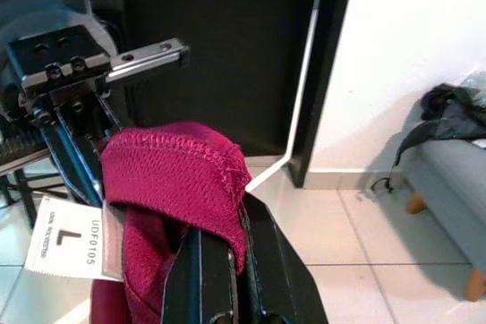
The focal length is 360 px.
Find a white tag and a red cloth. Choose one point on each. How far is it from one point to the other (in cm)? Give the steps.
White tag: pixel (77, 238), depth ~ 10.6 cm
Red cloth: pixel (183, 173), depth ~ 8.6 cm
Difference across the image ~ 3.8 cm
Depth difference = 10.6 - 8.6 = 2.0 cm
Total distance = sqrt(difference across the image**2 + depth difference**2) = sqrt(3.8**2 + 2.0**2) = 4.3 cm
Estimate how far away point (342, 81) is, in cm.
108.7
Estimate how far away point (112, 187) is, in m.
0.098
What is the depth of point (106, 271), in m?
0.100
